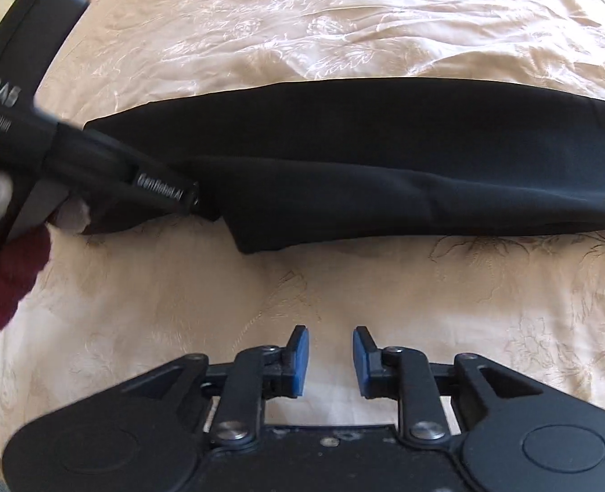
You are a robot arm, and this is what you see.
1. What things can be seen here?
Folded black fabric, a cream cover, two black grippers, part of a hand and a red sleeve
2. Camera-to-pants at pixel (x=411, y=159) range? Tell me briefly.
About 0.206 metres from the camera.
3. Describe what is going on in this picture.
A long piece of folded black fabric lies on a shiny, patterned cream cover. A black gripper tool held by someone with a red sleeve reaches in from the left to the end of the fabric. Another black gripper with two blue-tipped jaws is open at the bottom of the view.
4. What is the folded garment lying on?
It is lying on a shiny cream cover with a stitched pattern.
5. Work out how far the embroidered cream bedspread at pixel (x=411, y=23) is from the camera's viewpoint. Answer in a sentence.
Its depth is about 0.272 metres.
